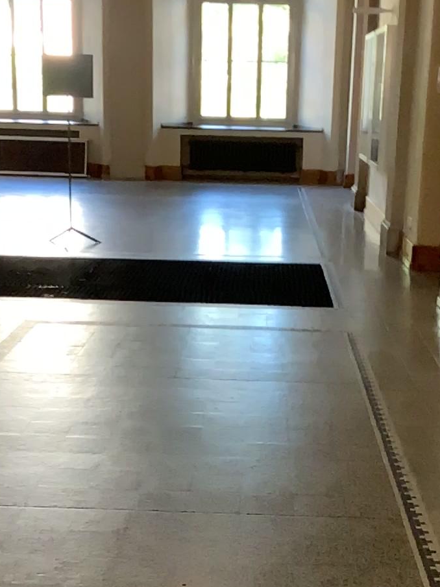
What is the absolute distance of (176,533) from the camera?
3.61 m

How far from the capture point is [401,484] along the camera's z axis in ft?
13.3

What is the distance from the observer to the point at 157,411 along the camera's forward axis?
15.7ft

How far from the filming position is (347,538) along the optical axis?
3.59m

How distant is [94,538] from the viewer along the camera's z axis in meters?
3.55
